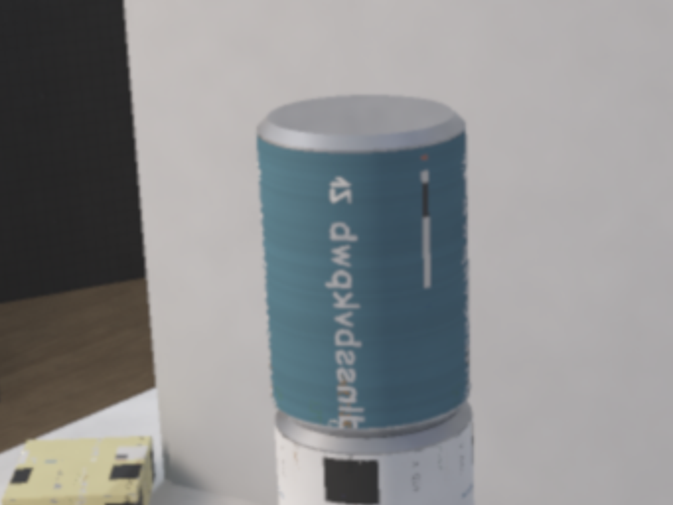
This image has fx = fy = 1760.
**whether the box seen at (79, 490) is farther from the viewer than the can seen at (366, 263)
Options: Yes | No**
Yes

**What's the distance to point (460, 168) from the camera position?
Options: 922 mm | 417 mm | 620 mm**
620 mm

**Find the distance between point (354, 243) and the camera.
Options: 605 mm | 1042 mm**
605 mm

